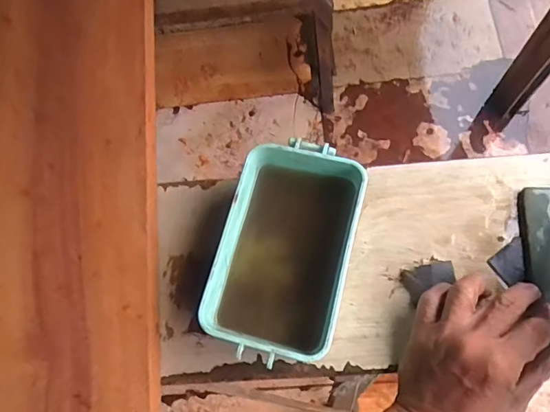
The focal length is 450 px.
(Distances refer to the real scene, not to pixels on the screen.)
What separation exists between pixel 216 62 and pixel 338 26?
43.1 centimetres

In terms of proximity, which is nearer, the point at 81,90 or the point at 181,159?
the point at 81,90

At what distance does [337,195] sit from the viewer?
0.46 metres

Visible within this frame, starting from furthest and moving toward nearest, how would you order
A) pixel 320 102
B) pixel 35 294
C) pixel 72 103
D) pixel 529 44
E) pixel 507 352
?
pixel 320 102 → pixel 529 44 → pixel 72 103 → pixel 35 294 → pixel 507 352

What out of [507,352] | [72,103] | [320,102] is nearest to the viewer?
[507,352]

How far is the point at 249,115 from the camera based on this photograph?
4.880 ft

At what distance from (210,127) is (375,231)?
1134 millimetres

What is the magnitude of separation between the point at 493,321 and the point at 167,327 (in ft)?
0.94

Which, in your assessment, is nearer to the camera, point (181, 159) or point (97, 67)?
point (97, 67)

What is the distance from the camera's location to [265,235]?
43.5 centimetres

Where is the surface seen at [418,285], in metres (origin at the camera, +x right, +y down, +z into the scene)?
(0.132, 0.073, 0.414)

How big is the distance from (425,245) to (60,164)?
1.228 ft

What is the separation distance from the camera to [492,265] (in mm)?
419

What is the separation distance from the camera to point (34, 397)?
0.40m

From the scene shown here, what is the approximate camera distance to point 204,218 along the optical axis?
0.46 meters

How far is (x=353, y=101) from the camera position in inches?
57.26

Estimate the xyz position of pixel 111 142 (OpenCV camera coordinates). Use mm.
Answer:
(-168, -66, 463)

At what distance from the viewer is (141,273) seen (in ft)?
1.38

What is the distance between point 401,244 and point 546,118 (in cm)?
121.0

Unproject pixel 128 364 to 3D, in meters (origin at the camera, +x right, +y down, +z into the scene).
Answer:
(-0.129, 0.140, 0.396)

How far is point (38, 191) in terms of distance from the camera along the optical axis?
0.45 metres

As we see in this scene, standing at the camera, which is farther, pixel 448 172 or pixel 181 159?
pixel 181 159

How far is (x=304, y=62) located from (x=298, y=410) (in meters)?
1.09
